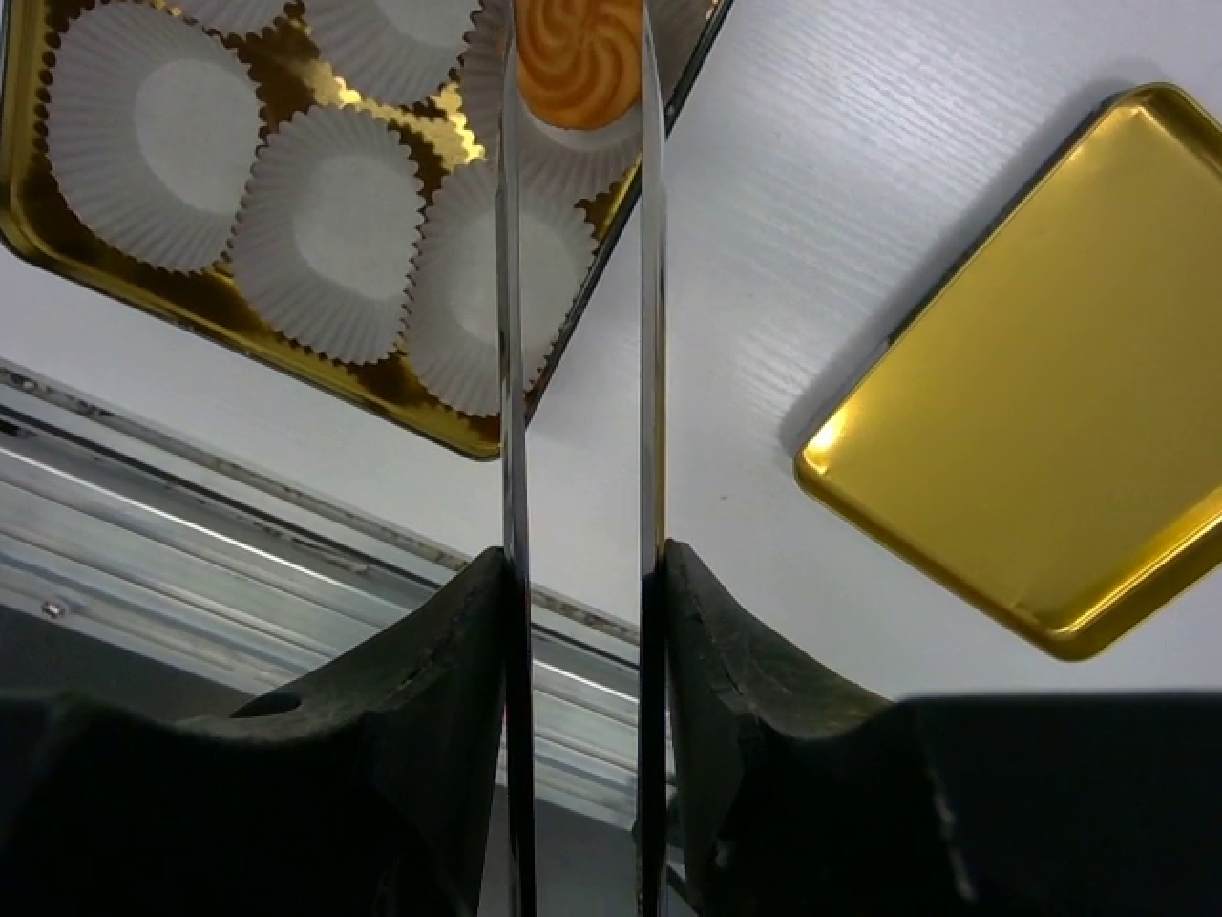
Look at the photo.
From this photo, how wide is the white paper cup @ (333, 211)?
56 mm.
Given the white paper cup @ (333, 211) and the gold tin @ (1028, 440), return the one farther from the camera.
The gold tin.
